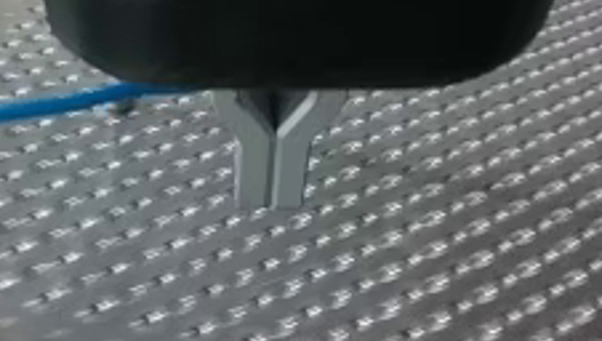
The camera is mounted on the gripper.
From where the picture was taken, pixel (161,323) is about 12.0 inches away.
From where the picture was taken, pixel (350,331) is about 12.6 inches away.
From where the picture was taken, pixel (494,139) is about 17.2 inches away.
